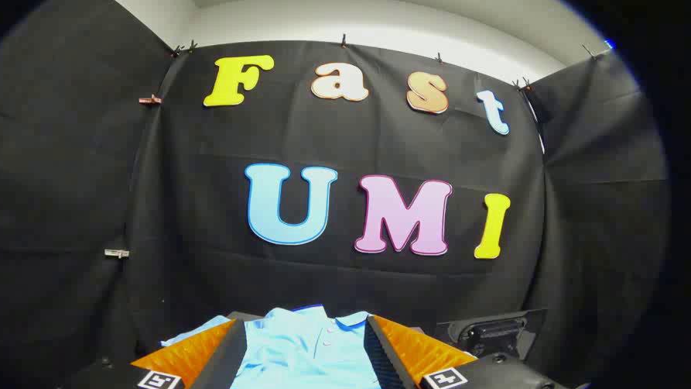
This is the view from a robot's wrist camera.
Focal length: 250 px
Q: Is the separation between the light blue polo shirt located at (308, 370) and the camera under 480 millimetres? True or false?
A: True
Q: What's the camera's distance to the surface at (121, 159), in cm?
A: 66.4 centimetres
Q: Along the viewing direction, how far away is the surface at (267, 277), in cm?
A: 81.4 centimetres
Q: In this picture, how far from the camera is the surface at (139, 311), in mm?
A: 648 millimetres
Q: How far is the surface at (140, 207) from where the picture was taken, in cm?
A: 73.2 centimetres
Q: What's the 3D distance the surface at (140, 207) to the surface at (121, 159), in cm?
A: 23.4 centimetres
